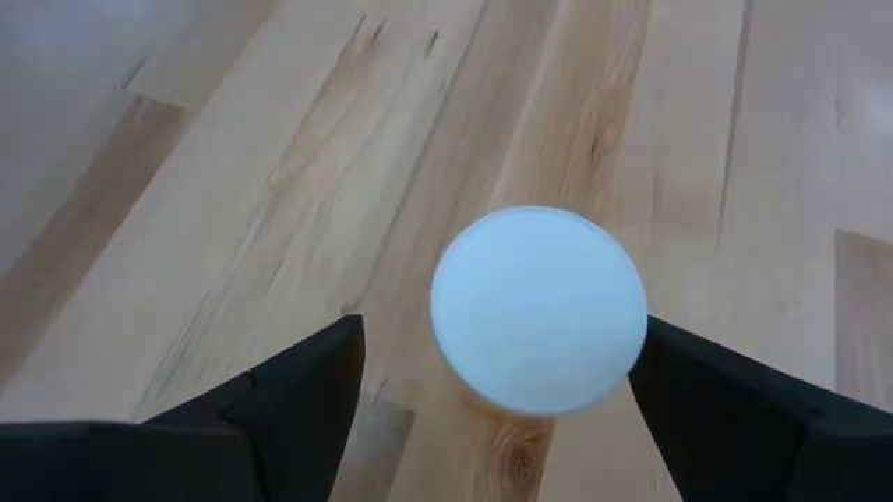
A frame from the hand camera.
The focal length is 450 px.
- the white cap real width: 1.7 inches
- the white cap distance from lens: 3.6 inches
